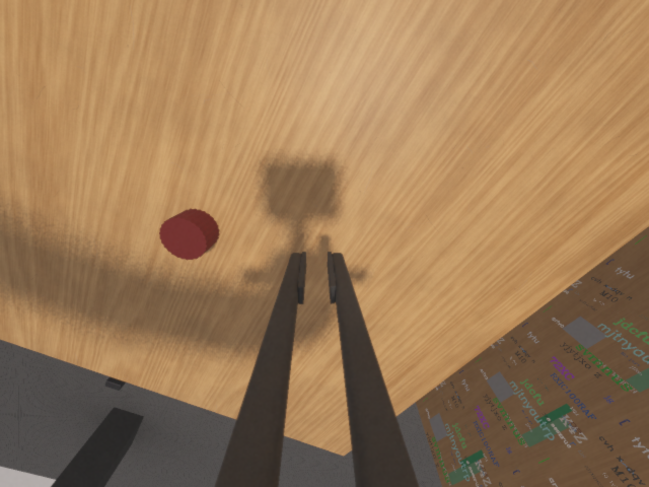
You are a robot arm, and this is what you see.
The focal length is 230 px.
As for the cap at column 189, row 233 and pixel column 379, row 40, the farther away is the cap at column 189, row 233.
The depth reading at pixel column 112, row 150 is 16.1 centimetres.
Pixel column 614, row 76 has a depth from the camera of 13.6 centimetres.
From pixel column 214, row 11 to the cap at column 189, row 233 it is 13.3 centimetres.
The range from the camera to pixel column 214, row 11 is 12.8 centimetres.
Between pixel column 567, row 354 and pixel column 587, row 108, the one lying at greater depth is pixel column 567, row 354.
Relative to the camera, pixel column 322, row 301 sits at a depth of 21.5 centimetres.
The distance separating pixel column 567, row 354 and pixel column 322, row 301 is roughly 39.6 centimetres.
